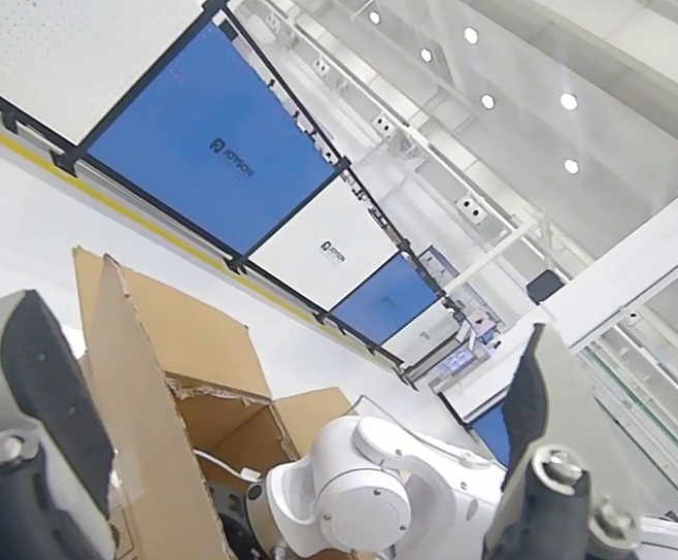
closer one? the surface at (203,252) / the surface at (382,81)
surface at (203,252)
Is it more than 3.5 meters from the camera to the surface at (170,33)? Return a boolean.
False
Next: the surface at (55,110) or the surface at (676,328), which is closer to the camera?
surface at (55,110)
how far away is the surface at (188,266) from the camera in this shot
[meters]
2.91
Let me check the distance from the surface at (55,110) to the surface at (382,81). [meters]
5.52
